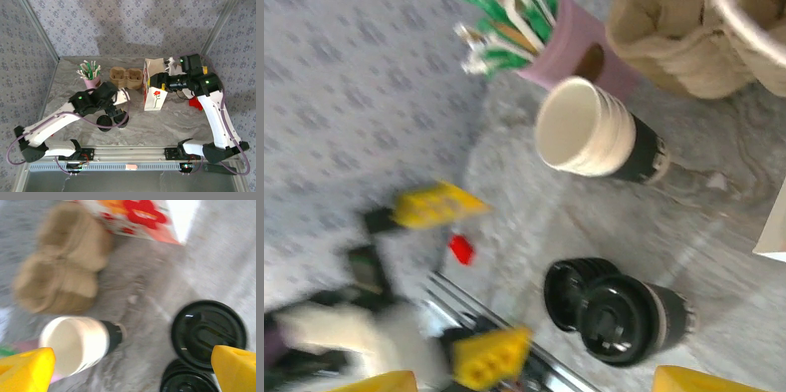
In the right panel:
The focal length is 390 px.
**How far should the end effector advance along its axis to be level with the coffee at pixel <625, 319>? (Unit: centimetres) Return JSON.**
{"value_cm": 21.9}

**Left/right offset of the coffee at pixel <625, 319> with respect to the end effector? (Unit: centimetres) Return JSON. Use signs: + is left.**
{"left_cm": -8.5}

